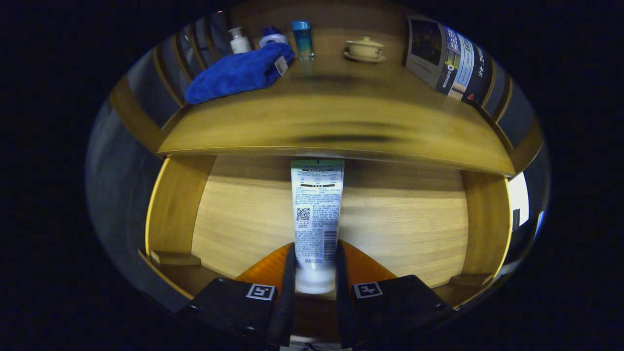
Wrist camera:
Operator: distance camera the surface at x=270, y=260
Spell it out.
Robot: Eleven centimetres.
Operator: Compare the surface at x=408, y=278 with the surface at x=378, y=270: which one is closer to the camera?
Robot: The surface at x=408, y=278.
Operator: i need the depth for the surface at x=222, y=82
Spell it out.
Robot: Seventeen centimetres.
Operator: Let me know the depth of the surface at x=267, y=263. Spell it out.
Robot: Ten centimetres.
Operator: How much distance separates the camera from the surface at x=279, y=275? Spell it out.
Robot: Eight centimetres.
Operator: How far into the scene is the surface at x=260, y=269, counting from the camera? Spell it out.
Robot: Nine centimetres.
